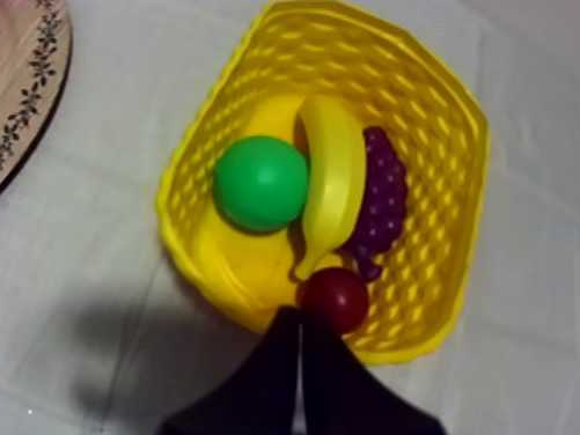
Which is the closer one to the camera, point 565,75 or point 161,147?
point 161,147

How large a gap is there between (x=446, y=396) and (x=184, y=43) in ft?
1.189

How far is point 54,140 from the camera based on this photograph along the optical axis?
29.8 centimetres

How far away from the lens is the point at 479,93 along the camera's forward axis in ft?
1.430

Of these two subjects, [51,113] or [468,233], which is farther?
[51,113]

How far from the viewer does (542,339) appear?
0.373 meters

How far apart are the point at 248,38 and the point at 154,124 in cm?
11.8

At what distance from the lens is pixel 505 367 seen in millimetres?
352

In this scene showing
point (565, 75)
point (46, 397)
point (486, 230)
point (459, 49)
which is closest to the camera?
point (46, 397)

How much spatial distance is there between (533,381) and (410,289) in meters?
0.193

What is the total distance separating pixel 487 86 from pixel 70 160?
416mm

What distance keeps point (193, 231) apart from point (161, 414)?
12.3 centimetres

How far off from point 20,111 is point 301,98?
22.4 cm

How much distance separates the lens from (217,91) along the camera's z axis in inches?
8.99

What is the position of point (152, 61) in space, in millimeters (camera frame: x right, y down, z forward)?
(-113, -126, 339)

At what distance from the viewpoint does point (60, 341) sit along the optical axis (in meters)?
0.261

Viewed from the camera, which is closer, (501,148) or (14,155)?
(14,155)

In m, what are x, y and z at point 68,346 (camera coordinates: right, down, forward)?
(-0.146, 0.084, 0.262)

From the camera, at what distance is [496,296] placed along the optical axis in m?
0.369

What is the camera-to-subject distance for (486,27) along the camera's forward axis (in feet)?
1.565

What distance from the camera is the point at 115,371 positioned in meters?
0.266

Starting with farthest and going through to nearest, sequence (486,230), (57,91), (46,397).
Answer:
1. (486,230)
2. (57,91)
3. (46,397)

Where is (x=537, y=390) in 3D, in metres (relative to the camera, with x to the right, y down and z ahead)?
(0.231, 0.164, 0.355)
